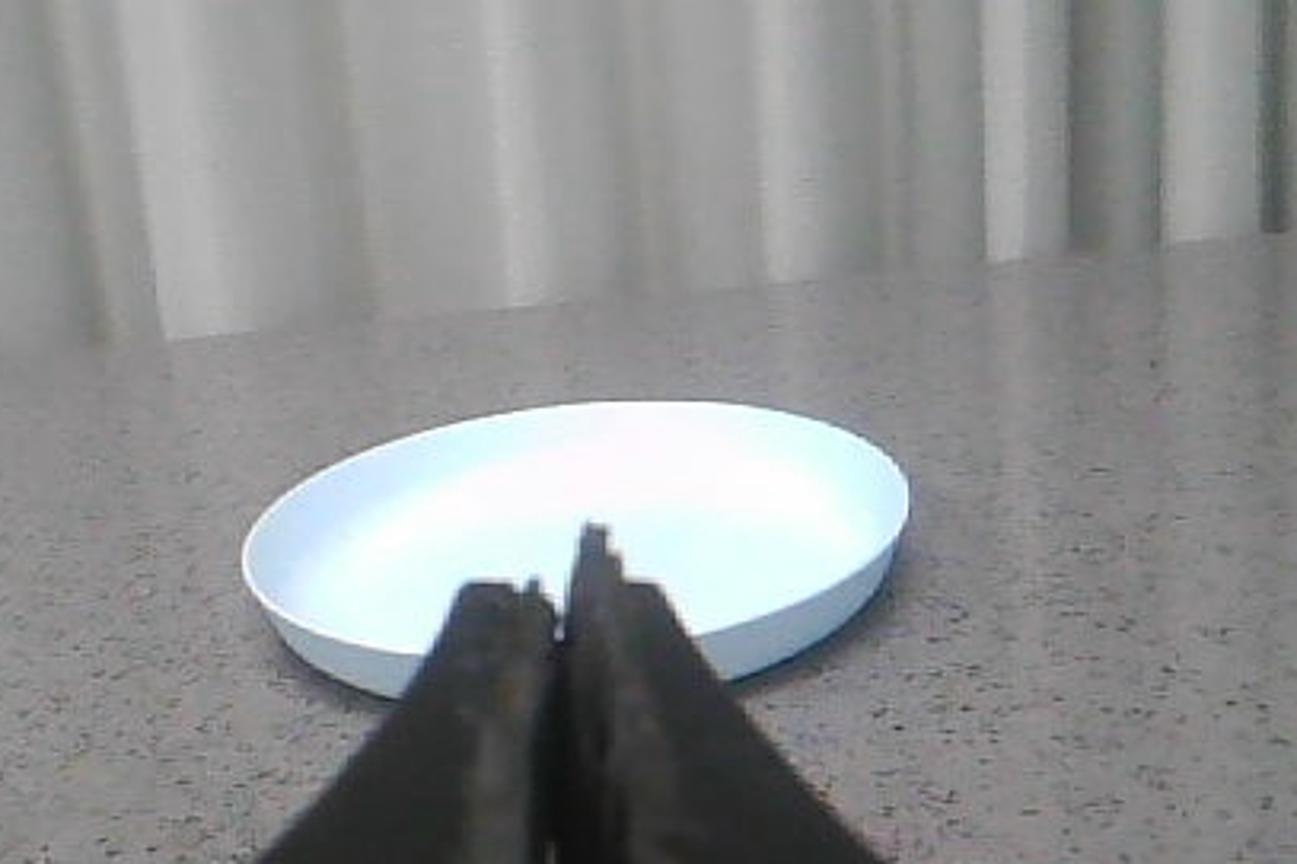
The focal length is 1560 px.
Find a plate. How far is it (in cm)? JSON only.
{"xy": [760, 511], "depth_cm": 46.7}
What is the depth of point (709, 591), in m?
0.417
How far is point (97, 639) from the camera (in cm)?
43.2
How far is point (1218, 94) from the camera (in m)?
0.748
